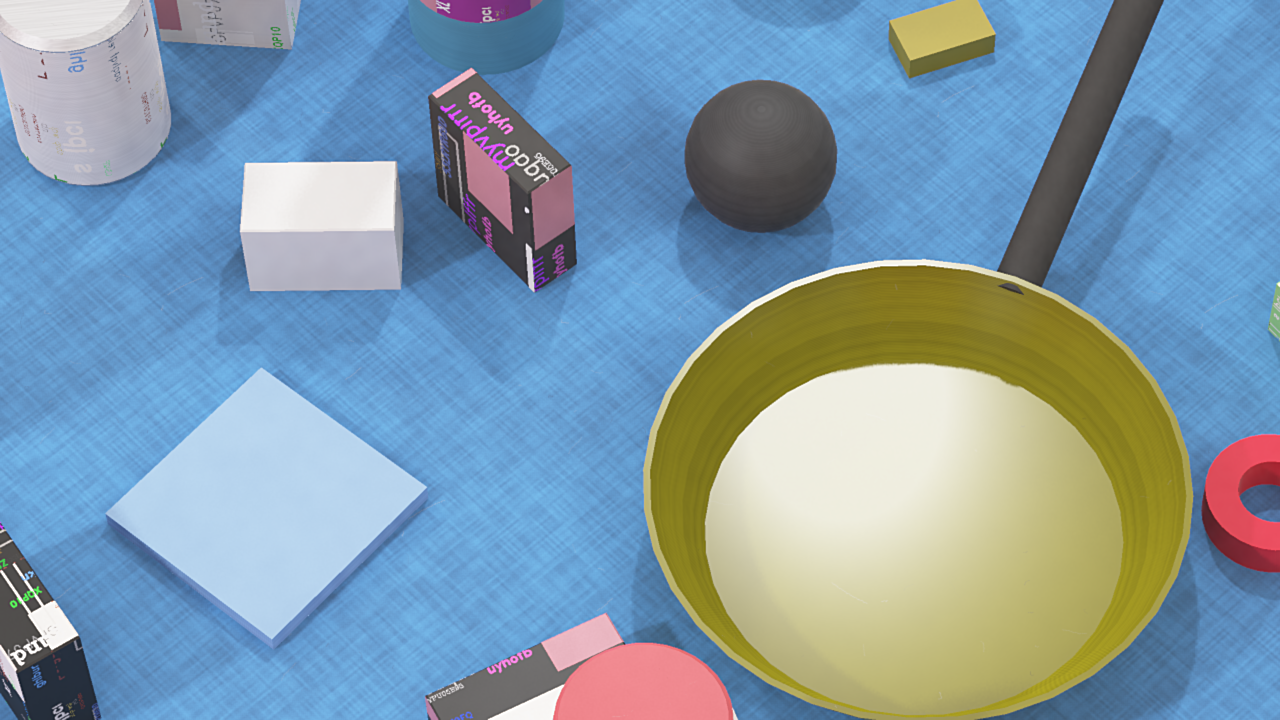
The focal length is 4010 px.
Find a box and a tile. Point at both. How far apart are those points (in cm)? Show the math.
Box: at (503, 179), depth ≈ 181.7 cm
Tile: at (267, 507), depth ≈ 179.3 cm
Difference in the image plane ≈ 18.1 cm
Depth difference = 181.7 − 179.3 = 2.4 cm
Straight-line distance = √(difference in the image plane² + depth difference²) = √(18.1² + 2.4²) = 18.3 cm
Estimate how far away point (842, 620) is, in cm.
176.1
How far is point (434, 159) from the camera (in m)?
1.88
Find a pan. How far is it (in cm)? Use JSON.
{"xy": [928, 468], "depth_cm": 180.4}
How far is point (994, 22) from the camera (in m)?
1.95
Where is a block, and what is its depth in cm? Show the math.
Position in the image: (941, 36)
Edges: (895, 50), (989, 22)
Size in pixels = √((989 − 895)² + (50 − 22)²) = 98 px
Physical size ≈ 4.8 cm
Distance from the camera = focal length × physical size / size in pixels = 4010 × 4.8 / 98 = 196.4 cm
